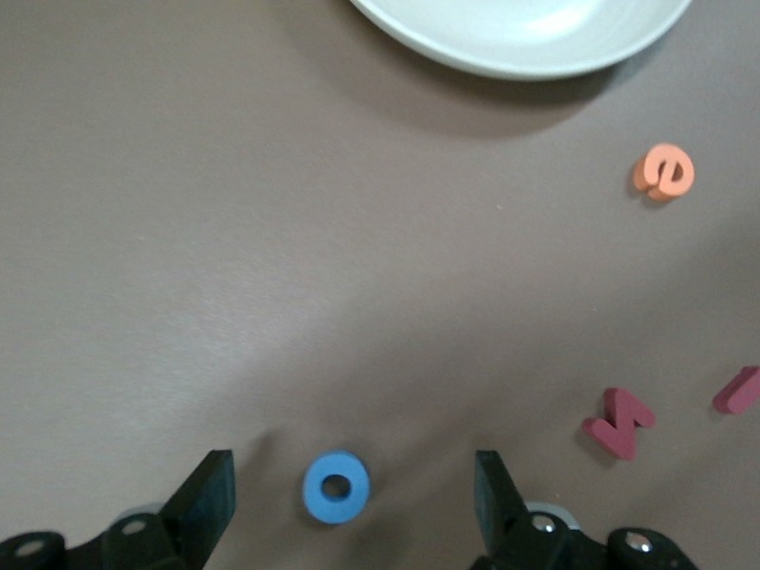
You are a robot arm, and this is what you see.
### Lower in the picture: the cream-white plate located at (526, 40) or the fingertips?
the fingertips

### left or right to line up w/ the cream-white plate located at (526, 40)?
right

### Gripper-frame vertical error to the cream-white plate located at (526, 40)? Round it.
up by 17 cm

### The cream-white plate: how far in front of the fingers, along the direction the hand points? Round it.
7 cm

